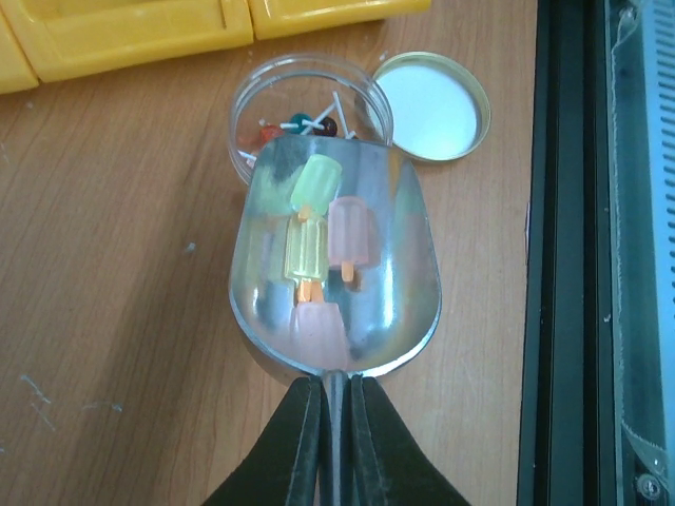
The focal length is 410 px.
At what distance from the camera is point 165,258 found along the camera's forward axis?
23.3 cm

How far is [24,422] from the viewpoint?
0.200 metres

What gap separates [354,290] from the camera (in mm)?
120

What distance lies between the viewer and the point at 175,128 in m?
0.259

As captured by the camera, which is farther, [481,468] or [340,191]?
[481,468]

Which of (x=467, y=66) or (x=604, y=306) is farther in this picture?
(x=467, y=66)

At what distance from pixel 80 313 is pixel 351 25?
263 mm

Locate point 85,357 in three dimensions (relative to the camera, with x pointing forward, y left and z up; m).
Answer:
(0.213, 0.129, -0.053)

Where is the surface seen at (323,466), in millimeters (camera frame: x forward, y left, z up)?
(78, 2, -40)

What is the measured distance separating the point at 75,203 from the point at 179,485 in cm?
16.5

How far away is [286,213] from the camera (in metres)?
0.129

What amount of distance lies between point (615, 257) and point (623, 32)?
7.92 inches

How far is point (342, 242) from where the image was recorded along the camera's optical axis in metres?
0.127

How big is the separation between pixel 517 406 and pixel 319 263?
175mm

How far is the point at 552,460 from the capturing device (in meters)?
0.226

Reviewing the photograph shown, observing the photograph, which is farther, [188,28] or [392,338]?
[188,28]

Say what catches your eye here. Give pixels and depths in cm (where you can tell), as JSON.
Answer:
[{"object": "black rail", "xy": [571, 253], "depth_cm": 26.8}, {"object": "clear round jar", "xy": [306, 106]}, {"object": "metal scoop", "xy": [338, 264], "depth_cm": 12.4}]

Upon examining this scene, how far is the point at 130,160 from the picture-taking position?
0.816 ft
